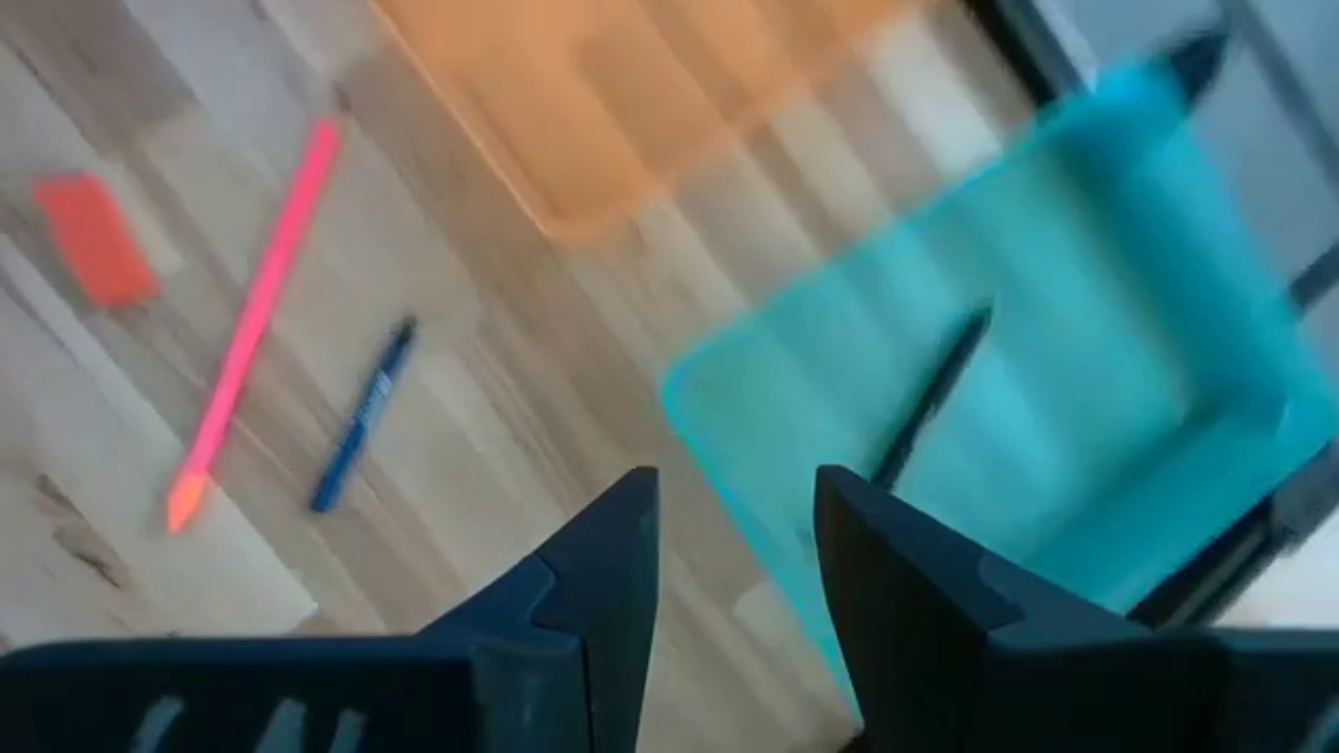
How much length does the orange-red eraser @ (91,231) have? 55 mm
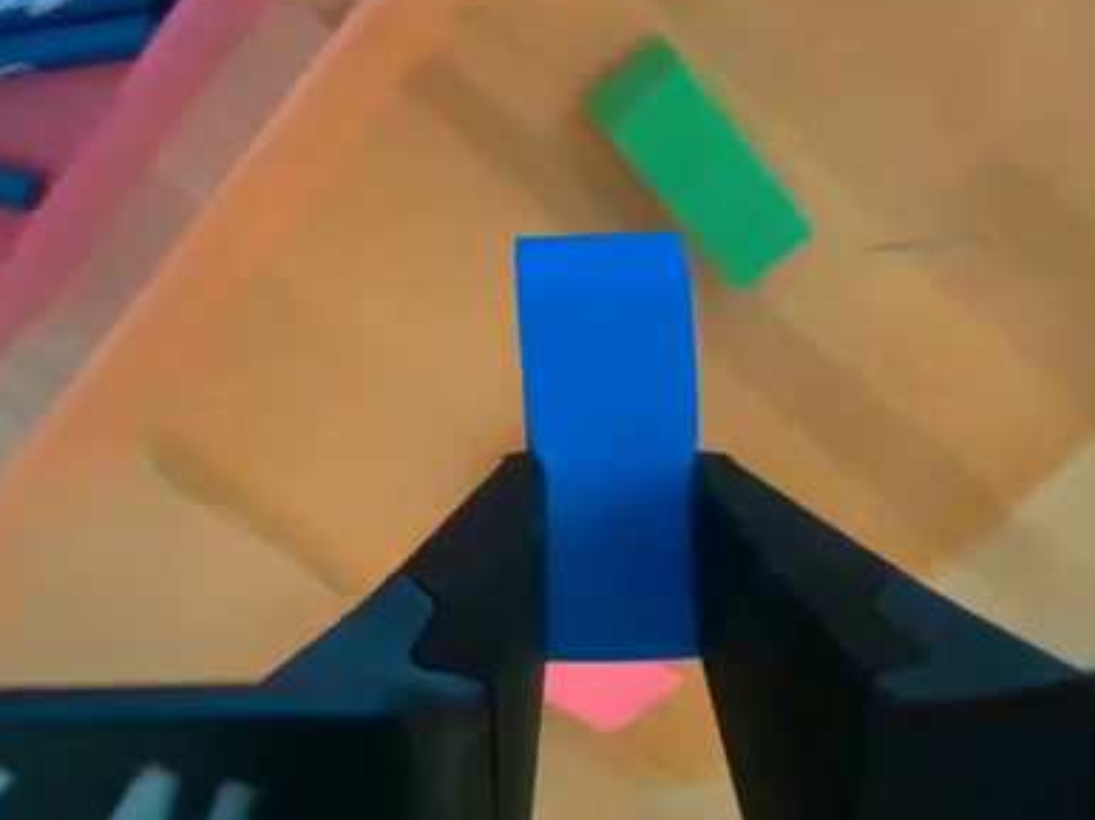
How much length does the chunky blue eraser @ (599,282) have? 46 mm
